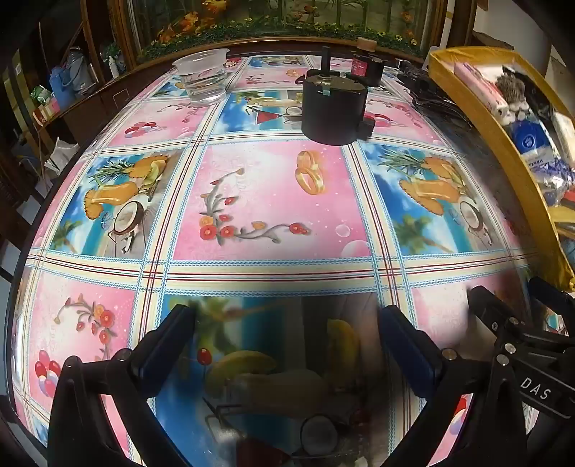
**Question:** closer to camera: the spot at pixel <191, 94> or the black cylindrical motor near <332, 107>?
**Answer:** The black cylindrical motor near <332, 107>.

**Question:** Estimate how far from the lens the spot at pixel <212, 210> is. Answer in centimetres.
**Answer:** Around 15.2 centimetres.

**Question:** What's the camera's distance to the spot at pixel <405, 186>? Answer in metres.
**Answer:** Around 0.166 metres.

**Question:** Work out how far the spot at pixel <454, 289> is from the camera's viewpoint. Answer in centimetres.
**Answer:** Around 11.8 centimetres.

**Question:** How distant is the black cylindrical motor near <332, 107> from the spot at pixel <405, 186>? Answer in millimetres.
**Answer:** Around 92 millimetres.

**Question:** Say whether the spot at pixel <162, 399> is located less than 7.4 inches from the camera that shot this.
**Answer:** Yep.

